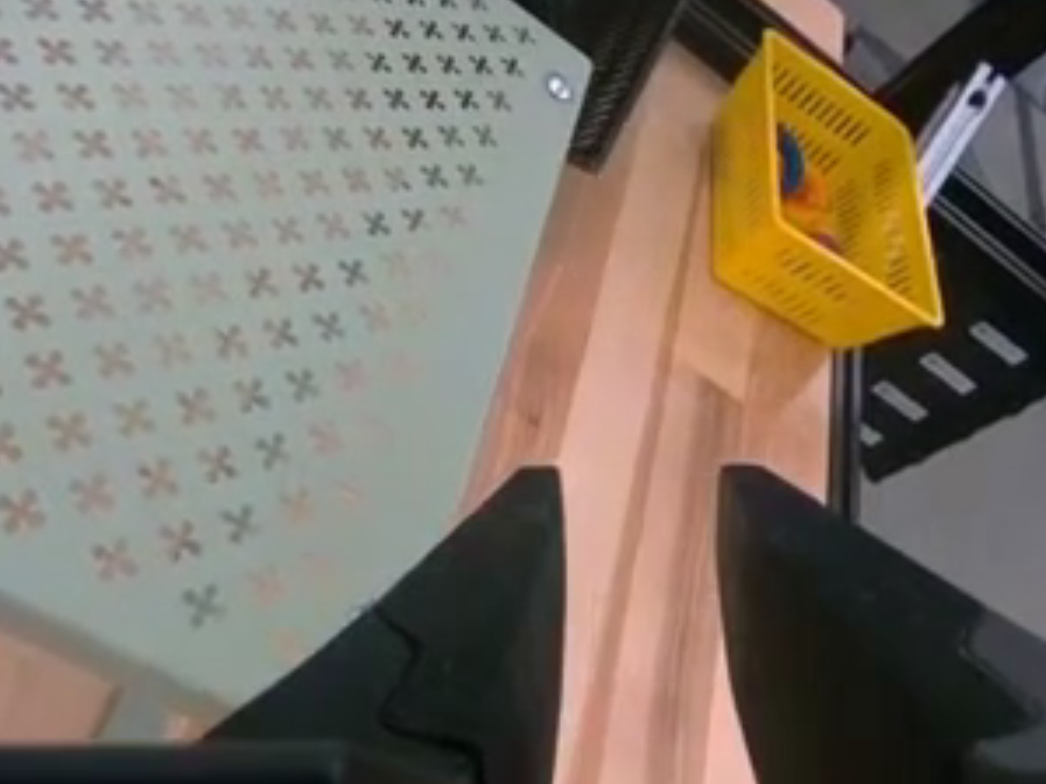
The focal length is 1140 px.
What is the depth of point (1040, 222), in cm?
310.1
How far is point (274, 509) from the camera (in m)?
0.200
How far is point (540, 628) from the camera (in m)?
0.077
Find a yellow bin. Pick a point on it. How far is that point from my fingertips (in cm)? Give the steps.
Where the fingertips would meet: at (650, 514), depth ~ 11.0 cm
Yellow bin: at (855, 292), depth ~ 54.9 cm
Ahead = object depth - fingertip depth = 54.9 - 11.0 = 43.9 cm
Right of the fingertips ~ 14.0 cm
Down from the fingertips ~ -3.1 cm
Straight-line distance = sqrt(ahead**2 + right**2 + down**2) = sqrt(43.9**2 + 14.0**2 + (-3.1)**2) = 46.2 cm
